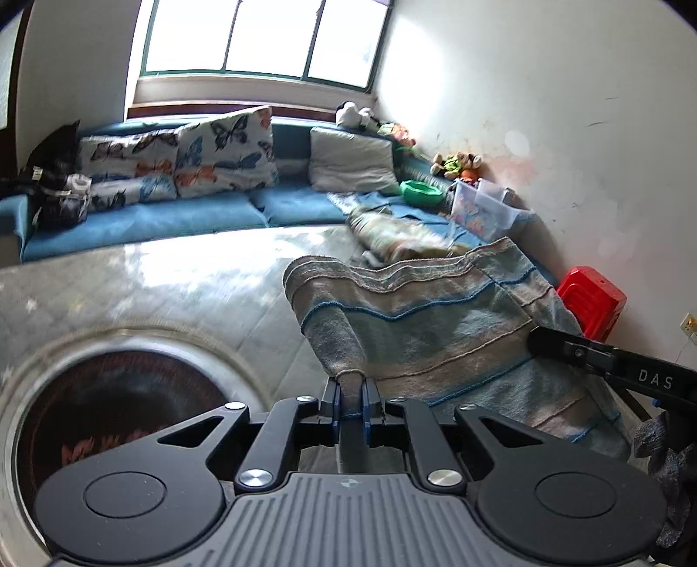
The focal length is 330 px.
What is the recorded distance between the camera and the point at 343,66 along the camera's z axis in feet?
7.766

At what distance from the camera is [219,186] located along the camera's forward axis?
5.040 feet

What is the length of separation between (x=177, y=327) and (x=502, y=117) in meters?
2.118

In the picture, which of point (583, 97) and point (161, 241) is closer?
point (161, 241)

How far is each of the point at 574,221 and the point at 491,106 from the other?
92.7cm

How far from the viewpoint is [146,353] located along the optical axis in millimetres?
281

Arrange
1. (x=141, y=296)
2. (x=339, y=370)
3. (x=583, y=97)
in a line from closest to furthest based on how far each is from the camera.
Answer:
(x=339, y=370)
(x=141, y=296)
(x=583, y=97)

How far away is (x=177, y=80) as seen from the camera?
172.4 centimetres

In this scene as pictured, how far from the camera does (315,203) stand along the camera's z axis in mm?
1638

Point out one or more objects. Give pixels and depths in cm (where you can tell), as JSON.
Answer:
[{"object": "green bowl", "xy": [420, 192], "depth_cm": 183.3}, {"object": "blue corner sofa", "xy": [183, 213], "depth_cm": 126.7}, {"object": "red stool", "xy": [590, 301], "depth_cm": 113.8}, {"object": "glass-topped table", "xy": [183, 288]}, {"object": "clear plastic box", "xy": [484, 206]}]

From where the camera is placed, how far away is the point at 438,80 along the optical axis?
1.957 meters

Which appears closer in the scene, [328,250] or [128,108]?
[328,250]

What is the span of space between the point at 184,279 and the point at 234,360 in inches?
6.32

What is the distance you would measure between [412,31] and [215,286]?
114.47 inches

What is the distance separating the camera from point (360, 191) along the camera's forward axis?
190.3 cm

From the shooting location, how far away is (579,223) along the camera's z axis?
4.554ft

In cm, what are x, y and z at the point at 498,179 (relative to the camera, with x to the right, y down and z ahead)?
(92.6, -79.3, 178.5)

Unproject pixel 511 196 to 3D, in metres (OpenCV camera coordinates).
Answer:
(0.892, -0.612, 1.578)
